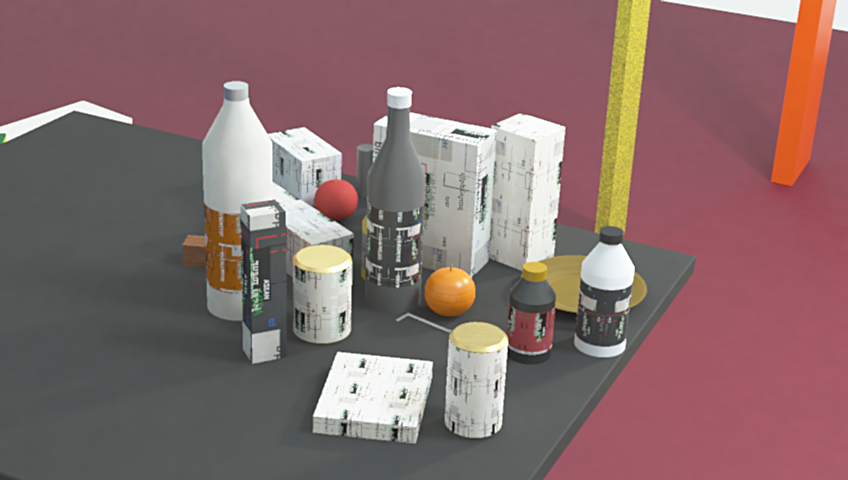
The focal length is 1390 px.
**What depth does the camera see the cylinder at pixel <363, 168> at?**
2.18 metres.

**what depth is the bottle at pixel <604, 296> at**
1.75 metres.

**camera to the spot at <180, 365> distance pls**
1.73 metres.

